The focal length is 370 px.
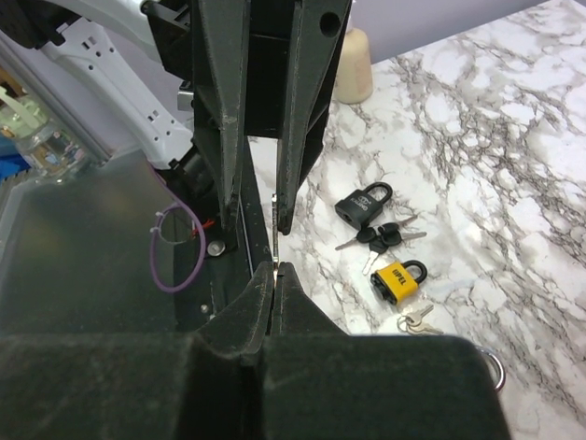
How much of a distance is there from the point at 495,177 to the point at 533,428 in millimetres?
332

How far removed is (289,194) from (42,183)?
91.6cm

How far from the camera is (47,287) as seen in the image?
0.65m

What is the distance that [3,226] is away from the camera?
787 mm

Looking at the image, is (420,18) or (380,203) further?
(420,18)

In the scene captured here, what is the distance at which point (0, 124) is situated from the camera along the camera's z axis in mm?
686

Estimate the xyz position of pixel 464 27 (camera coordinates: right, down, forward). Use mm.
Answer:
(375, -420, 794)

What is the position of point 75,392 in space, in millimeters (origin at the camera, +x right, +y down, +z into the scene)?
(-19, 15, 32)

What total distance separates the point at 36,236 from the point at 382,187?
0.69 m

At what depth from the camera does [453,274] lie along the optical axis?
47.4 cm

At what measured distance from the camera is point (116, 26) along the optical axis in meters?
0.31

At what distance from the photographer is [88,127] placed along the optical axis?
2.543ft

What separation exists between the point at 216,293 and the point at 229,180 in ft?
1.46

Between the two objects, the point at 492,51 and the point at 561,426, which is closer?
the point at 561,426

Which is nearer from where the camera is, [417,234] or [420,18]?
[417,234]

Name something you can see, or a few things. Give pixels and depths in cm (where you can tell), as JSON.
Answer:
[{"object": "thin silver key", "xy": [275, 229]}, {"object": "black padlock", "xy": [364, 203], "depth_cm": 54.4}, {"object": "yellow padlock", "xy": [399, 278], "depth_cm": 46.2}]

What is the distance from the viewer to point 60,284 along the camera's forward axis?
25.40 inches

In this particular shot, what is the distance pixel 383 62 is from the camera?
0.77 m
